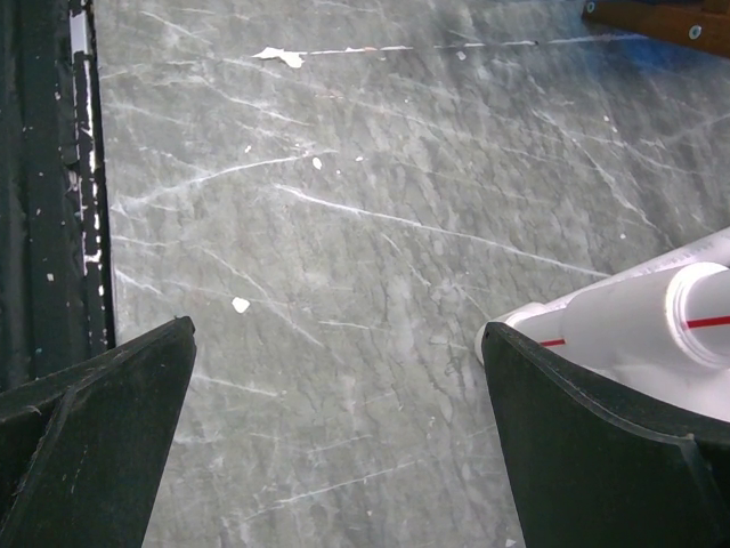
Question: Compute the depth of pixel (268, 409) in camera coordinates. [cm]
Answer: Looks like 29.1 cm.

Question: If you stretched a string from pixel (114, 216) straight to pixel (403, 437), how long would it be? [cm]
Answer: Best guess: 22.3 cm.

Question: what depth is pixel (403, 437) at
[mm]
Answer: Around 302 mm.

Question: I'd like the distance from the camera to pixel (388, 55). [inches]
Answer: Approximately 14.1 in.

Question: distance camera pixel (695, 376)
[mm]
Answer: 162 mm.

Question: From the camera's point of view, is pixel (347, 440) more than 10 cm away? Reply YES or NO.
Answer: YES.

